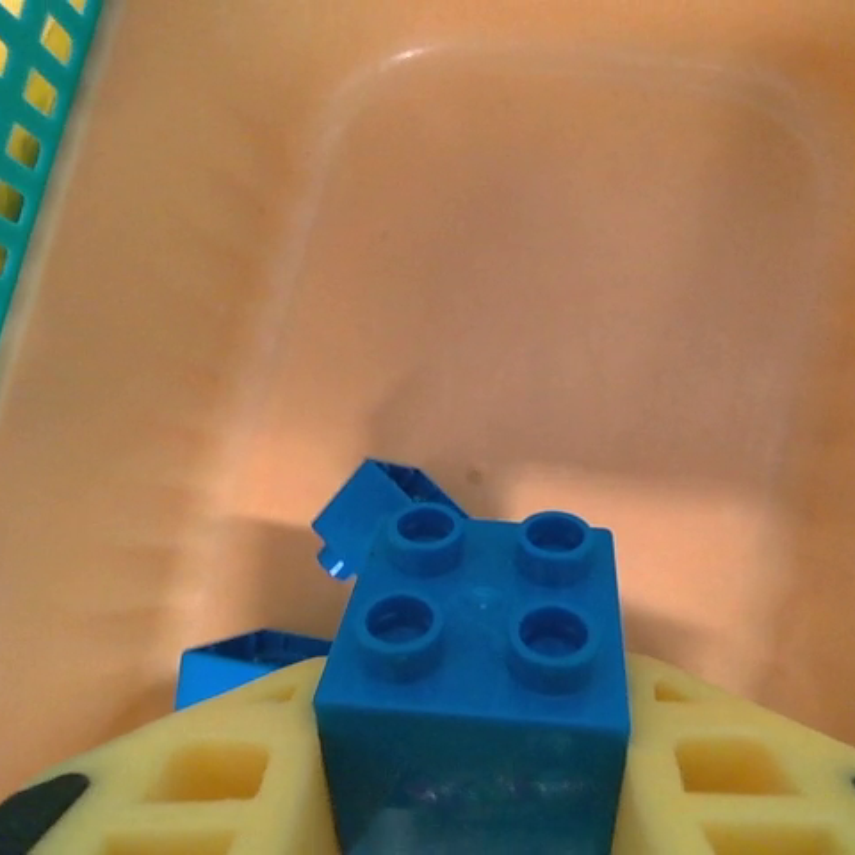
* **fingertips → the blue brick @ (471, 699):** 2.8 cm
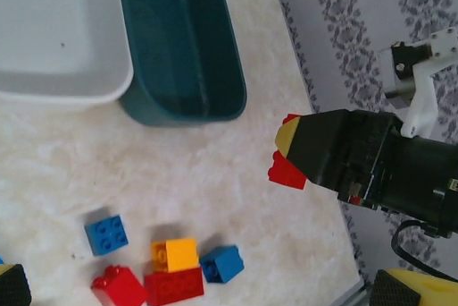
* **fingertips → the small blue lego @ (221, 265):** 32.4 cm
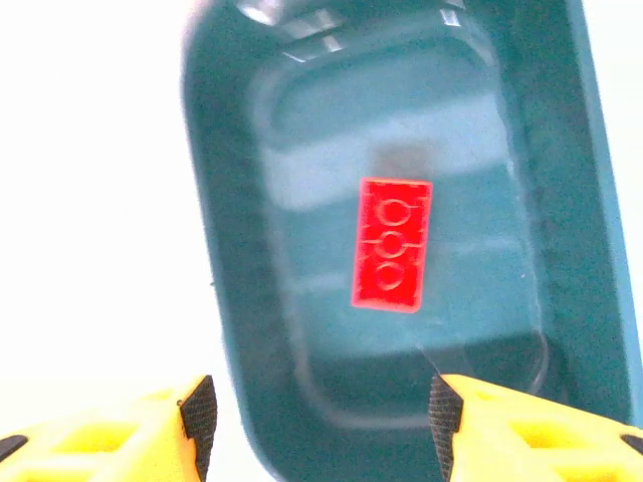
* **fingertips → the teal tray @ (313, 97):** 17.7 cm
